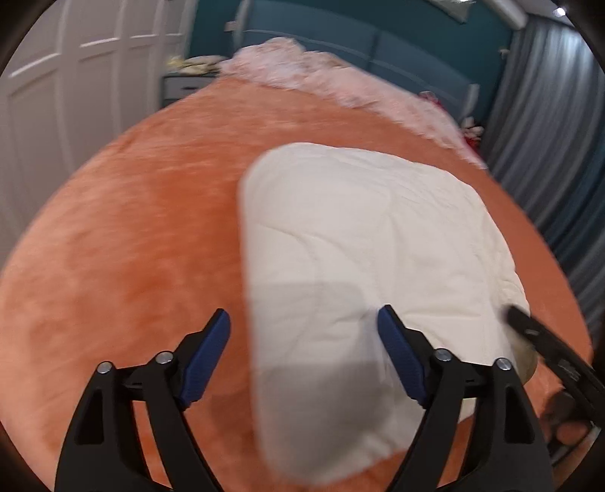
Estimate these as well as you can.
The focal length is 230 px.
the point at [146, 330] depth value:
0.147 m
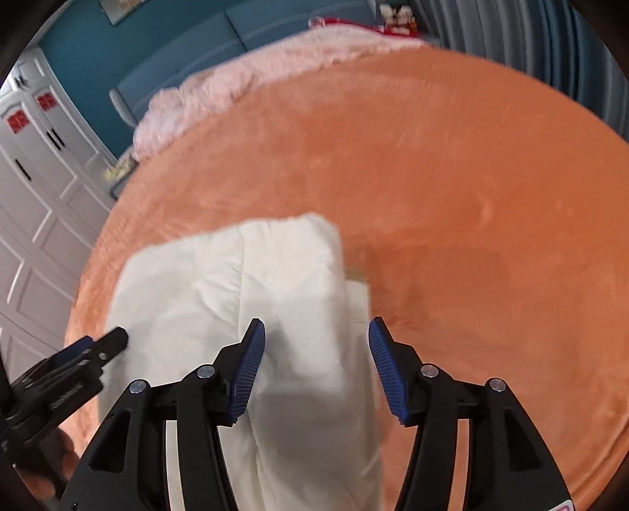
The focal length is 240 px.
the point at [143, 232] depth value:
0.467 m
